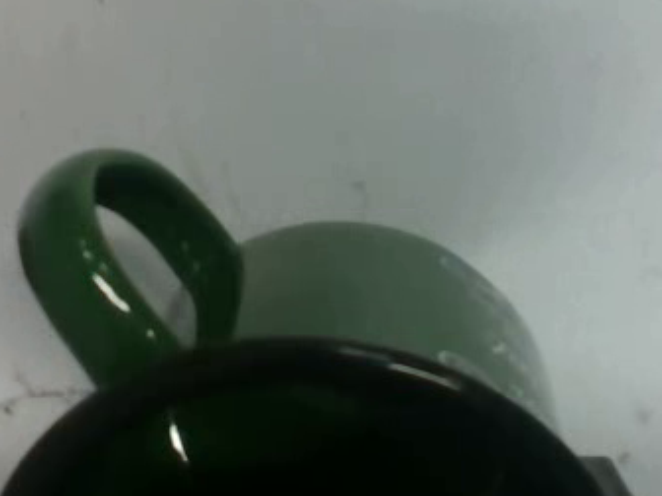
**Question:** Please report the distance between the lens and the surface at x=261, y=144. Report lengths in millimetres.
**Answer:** Approximately 254 mm.

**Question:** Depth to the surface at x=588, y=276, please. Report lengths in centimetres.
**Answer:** That's 25.8 cm.

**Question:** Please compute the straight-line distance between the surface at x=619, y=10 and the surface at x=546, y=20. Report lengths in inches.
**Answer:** Looks like 0.6 in.

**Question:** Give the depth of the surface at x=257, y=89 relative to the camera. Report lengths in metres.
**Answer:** The depth is 0.251 m.

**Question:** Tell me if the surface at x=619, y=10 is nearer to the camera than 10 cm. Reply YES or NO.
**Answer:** NO.

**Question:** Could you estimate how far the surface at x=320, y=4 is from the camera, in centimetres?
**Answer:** It's 24.7 cm away.

